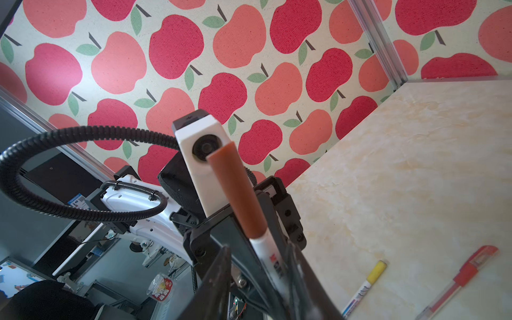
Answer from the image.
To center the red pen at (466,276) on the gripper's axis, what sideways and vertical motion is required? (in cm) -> right: 28.0, down: 15.7
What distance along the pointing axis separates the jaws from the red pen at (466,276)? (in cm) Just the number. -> 8.7
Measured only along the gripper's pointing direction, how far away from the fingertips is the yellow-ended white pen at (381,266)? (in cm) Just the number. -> 13.5
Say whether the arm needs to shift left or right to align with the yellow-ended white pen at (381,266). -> right
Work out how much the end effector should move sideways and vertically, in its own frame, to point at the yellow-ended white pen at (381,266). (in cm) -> right: 21.2, down: 21.0
